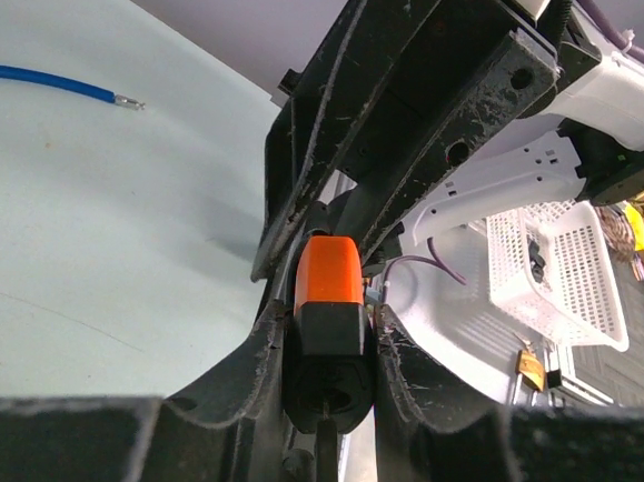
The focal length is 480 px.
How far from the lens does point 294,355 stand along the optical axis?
0.319 feet

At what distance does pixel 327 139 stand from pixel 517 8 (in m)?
0.08

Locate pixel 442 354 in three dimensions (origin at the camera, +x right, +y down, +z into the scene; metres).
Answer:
(0.171, 0.162, 0.668)

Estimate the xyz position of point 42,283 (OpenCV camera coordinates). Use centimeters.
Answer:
(-24.6, 3.8, 43.0)

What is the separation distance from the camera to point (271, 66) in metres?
0.75

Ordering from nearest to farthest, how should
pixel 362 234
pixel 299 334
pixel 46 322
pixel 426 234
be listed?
pixel 299 334 < pixel 362 234 < pixel 46 322 < pixel 426 234

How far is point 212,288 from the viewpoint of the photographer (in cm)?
52.1

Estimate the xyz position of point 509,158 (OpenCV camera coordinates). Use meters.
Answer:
(0.190, -0.084, 0.477)

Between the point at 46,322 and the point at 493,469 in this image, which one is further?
the point at 46,322

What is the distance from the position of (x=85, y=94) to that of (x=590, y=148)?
1.753ft

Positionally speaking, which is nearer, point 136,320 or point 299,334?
point 299,334

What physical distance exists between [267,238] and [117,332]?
1.069 ft

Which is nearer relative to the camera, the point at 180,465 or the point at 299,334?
the point at 180,465

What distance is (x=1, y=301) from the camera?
1.333 feet

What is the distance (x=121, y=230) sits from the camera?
494mm

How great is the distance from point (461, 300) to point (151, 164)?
491 millimetres

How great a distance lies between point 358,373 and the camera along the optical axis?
0.09 metres

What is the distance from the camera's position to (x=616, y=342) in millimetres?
754

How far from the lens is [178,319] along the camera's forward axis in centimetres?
48.4

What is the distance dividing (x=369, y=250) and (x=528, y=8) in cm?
10.5

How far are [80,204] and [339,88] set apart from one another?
400 mm

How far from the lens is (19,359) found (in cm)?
39.4

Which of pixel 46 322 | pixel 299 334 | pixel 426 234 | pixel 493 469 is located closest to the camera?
pixel 493 469
